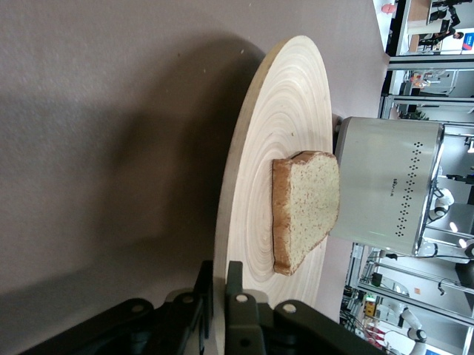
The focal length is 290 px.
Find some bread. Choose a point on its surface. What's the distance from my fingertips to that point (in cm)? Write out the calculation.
Where the fingertips would meet: at (221, 289), depth ≈ 16.4 cm
Bread: at (305, 188), depth ≈ 26.7 cm
Ahead = object depth - fingertip depth = 26.7 - 16.4 = 10.3 cm
Right of the fingertips ≈ 7.2 cm
Down from the fingertips ≈ -5.5 cm
Straight-line distance = sqrt(ahead^2 + right^2 + down^2) = sqrt(10.3^2 + 7.2^2 + (-5.5)^2) = 13.7 cm
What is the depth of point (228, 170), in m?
0.148
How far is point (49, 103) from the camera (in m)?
0.115
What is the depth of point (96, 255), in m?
0.145
